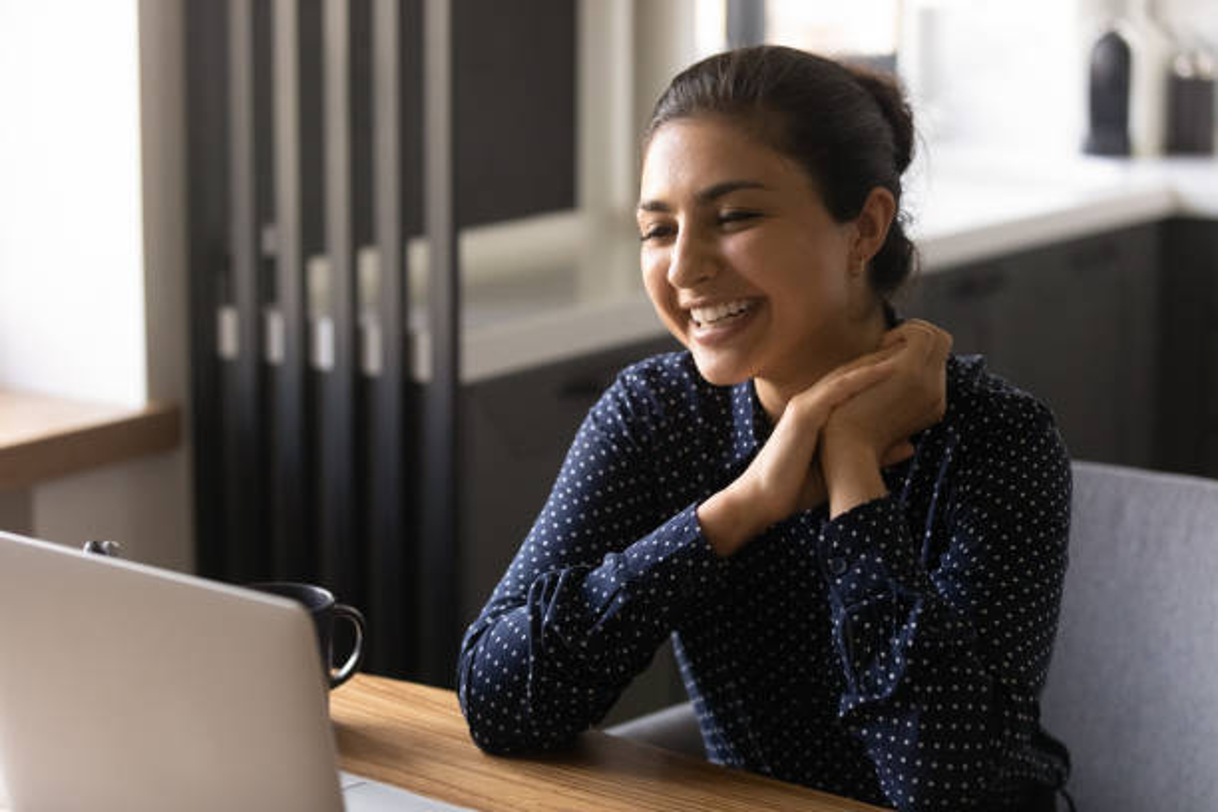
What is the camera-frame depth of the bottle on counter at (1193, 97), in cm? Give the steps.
Opposite edges: (1191, 49), (1190, 157)
Physical span across the line of sight ≈ 24.8 cm
Span in pixels = √((1191 - 1190)² + (157 - 49)²) = 108 px
Focal length ≈ 1860 px
Distance = focal length × physical span / span in pixels = 1860 × 24.8 / 108 = 427.1 cm
